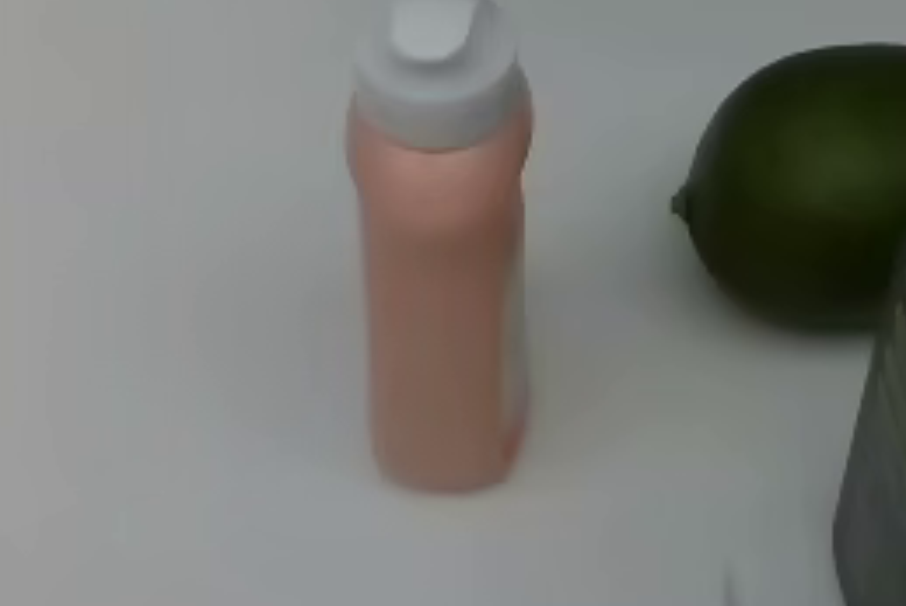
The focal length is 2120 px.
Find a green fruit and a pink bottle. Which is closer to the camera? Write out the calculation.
Green fruit: pixel (848, 145), depth ≈ 43.1 cm
Pink bottle: pixel (442, 106), depth ≈ 35.1 cm
Depths: 35.1 < 43.1
Closer to the camera: pink bottle
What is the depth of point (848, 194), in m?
0.431
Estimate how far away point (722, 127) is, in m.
0.450
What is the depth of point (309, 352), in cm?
46.0
